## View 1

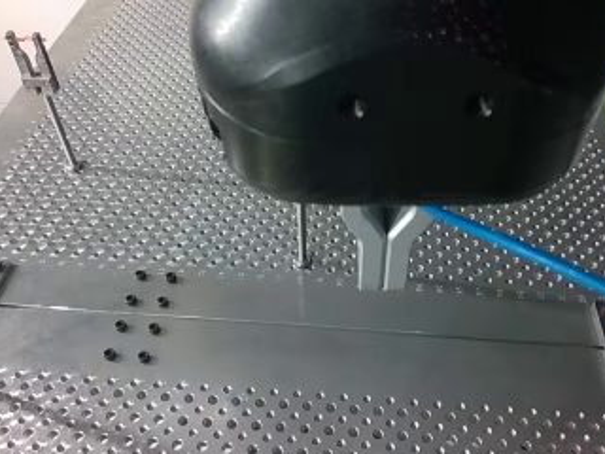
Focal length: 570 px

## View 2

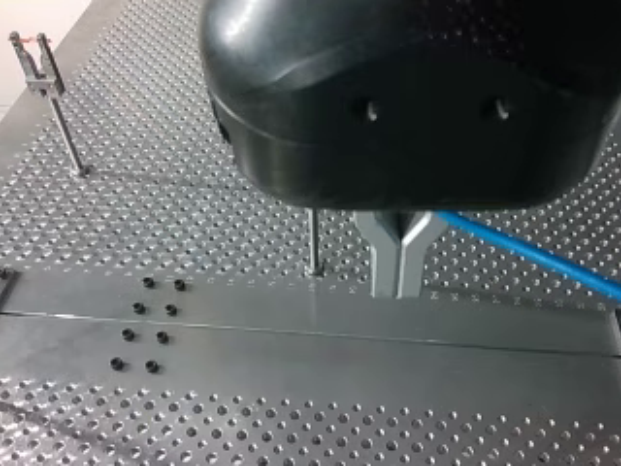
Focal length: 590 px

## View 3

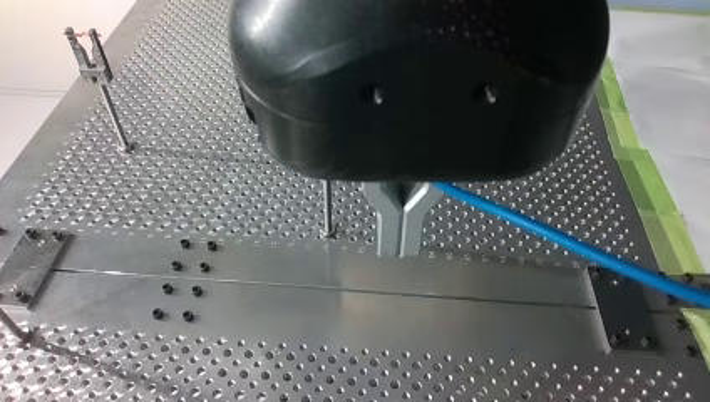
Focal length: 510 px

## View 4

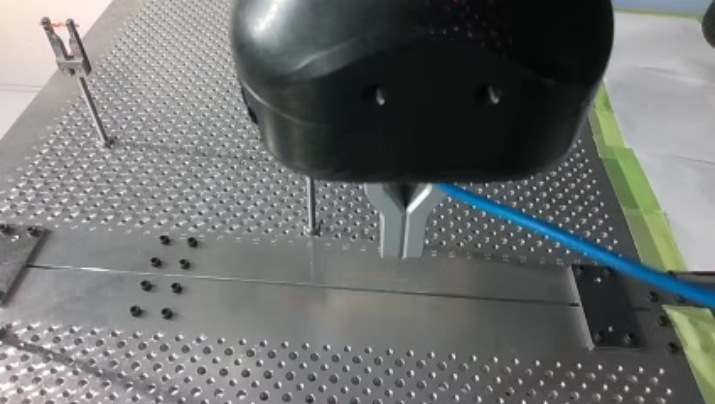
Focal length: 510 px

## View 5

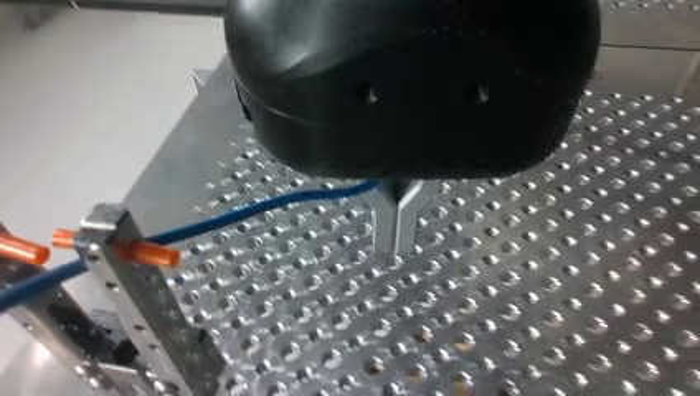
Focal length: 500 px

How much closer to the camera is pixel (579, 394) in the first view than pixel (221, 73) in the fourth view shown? 12.1 inches
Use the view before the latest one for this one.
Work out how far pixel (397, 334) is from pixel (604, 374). 7.8 inches
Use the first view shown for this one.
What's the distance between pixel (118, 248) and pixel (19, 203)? 5.5 inches
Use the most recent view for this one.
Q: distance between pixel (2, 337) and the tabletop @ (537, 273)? 10.9 inches
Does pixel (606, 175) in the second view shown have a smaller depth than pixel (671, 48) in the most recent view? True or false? false
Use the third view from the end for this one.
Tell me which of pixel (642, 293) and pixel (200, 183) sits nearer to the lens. pixel (642, 293)
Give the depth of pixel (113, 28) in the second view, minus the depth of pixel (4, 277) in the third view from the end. 15.6 inches
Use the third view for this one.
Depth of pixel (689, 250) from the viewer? 23.2 inches
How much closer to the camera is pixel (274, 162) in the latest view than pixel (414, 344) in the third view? 6.6 inches
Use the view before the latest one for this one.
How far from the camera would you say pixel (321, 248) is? 22.5 inches
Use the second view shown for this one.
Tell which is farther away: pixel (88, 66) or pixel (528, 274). pixel (88, 66)
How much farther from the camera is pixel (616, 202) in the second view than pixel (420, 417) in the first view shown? 6.9 inches
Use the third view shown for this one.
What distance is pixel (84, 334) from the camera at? 19.6 inches
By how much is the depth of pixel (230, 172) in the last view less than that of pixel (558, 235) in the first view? 11.2 inches
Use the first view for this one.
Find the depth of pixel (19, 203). 26.0 inches
